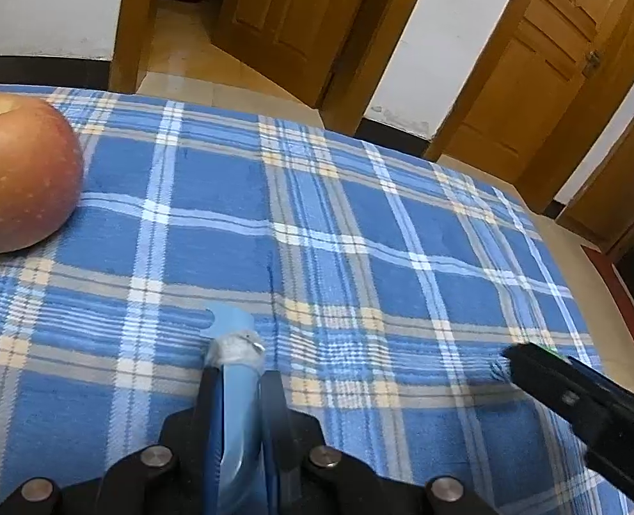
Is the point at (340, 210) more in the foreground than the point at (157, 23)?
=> yep
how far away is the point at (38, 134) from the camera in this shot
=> ~11.2 centimeters
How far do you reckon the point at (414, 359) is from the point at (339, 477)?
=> ~11.7 centimeters
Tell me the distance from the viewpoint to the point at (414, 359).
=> ~18.1 centimeters
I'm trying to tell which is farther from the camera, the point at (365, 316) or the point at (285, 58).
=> the point at (285, 58)
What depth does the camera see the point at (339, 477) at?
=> ~7.2 centimeters
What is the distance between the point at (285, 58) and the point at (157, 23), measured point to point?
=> ~100.4 centimeters
